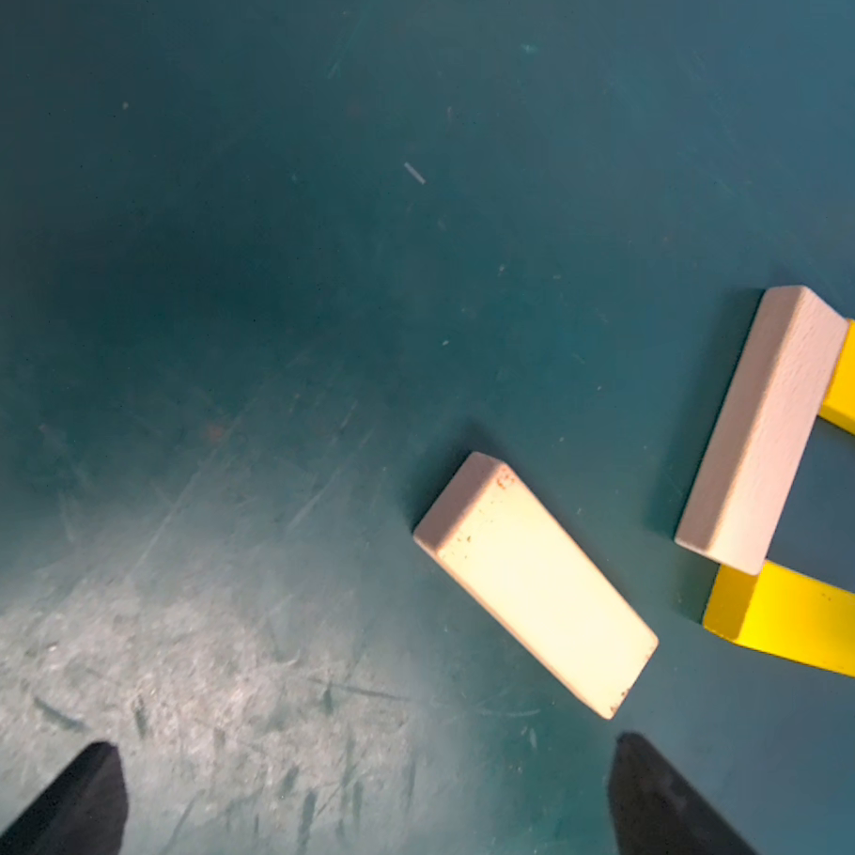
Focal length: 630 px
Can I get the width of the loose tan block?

The physical width of the loose tan block comes out to 3 cm.

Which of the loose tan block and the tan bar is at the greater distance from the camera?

In terms of distance to the camera, between the loose tan block and the tan bar the larger belongs to the tan bar.

